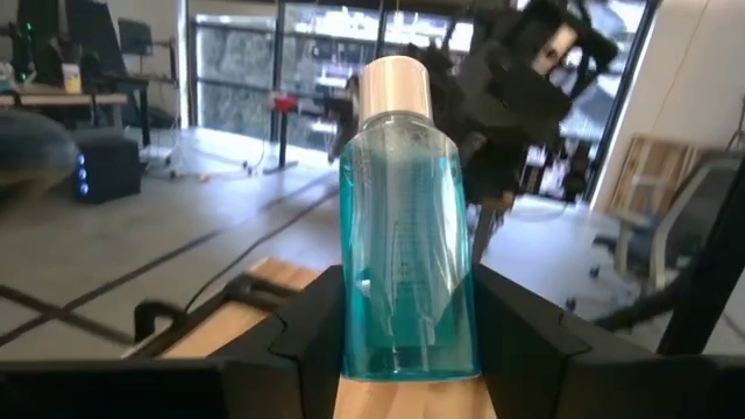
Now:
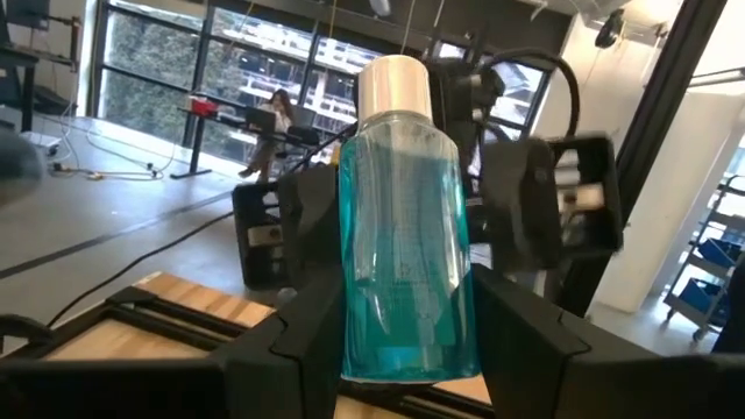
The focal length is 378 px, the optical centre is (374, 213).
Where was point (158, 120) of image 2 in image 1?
[247, 121]
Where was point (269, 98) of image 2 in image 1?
[344, 85]
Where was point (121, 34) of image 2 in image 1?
[208, 47]
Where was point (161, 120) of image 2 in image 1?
[249, 121]
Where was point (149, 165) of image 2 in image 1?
[244, 164]
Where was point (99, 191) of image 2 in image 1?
[207, 191]
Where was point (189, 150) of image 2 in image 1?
[276, 146]
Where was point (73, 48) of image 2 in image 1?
[173, 67]
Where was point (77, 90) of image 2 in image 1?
[179, 104]
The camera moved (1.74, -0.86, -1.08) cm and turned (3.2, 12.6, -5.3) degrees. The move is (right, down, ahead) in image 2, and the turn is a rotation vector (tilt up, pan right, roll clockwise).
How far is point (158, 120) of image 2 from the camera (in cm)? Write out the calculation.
Same point in image 1: (247, 121)
Lens distortion: small
Without the rotation = (247, 121) rotated by (-3.2, -12.6, 5.3) degrees = (157, 118)
Parallax in y = 118 - 120 = -2 px, too small to triangulate
Depth ~ 470.9 cm
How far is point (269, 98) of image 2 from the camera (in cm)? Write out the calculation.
Same point in image 1: (344, 85)
Lens distortion: small
Without the rotation = (344, 85) rotated by (-3.2, -12.6, 5.3) degrees = (270, 98)
Parallax in x = 270 - 269 = 1 px, too small to triangulate
Depth ~ 461.8 cm
